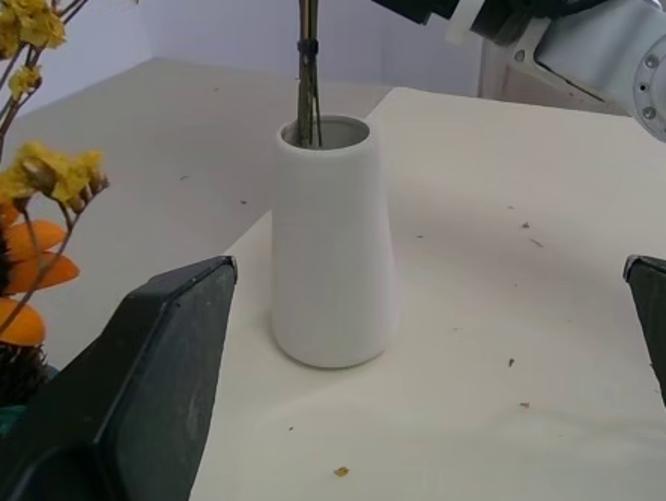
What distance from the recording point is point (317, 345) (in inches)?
13.63

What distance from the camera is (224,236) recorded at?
1.591 feet

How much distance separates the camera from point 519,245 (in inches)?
17.85

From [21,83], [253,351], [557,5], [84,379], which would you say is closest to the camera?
[84,379]

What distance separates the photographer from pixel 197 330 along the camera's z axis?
0.085 m

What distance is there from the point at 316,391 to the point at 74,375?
0.288m

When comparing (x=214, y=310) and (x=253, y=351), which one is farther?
(x=253, y=351)

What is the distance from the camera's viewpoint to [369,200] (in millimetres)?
304

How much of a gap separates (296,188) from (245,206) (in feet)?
0.747

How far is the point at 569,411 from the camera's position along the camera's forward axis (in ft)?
1.050

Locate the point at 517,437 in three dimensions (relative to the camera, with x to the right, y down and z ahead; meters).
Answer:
(0.098, 0.099, 0.310)

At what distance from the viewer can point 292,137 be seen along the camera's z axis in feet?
1.045

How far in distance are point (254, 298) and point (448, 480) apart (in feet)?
0.612

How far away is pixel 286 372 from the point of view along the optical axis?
1.185 ft

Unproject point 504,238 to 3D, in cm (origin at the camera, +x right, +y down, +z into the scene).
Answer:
(13.6, -1.0, 46.2)

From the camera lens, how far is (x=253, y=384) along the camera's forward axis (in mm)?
355

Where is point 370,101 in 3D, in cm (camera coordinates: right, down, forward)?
(4.8, -18.9, 74.4)

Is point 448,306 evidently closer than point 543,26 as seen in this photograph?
No

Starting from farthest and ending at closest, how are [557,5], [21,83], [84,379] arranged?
[557,5], [21,83], [84,379]

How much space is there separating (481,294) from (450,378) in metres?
0.083

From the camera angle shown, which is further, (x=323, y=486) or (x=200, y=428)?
(x=323, y=486)

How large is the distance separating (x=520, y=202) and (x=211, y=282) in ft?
1.498
